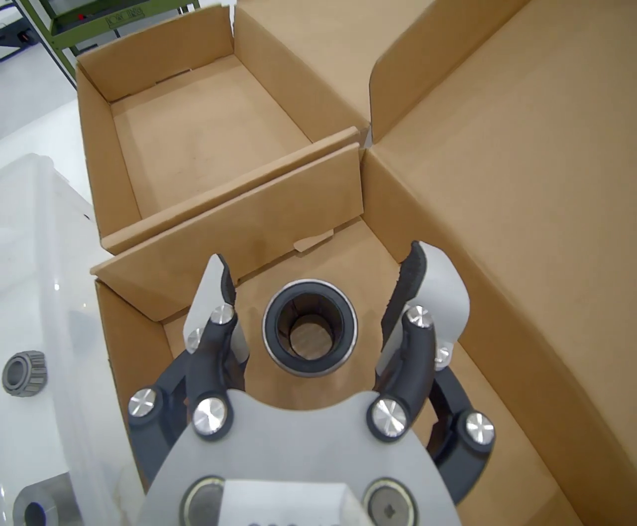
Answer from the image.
If the robot picked up the cardboard box located at 182,128 and set it down at the cylindrical bearing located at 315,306, would the object move farther from the camera or closer to the camera? closer
With the cardboard box located at 182,128 as the goal, is the required motion of the cylindrical bearing to the left or to the right in the image? left
Using the cylindrical bearing as the origin, is the cardboard box located at 182,128 up or down along the image's vertical axis? up
is the cylindrical bearing less than 20 millimeters across no
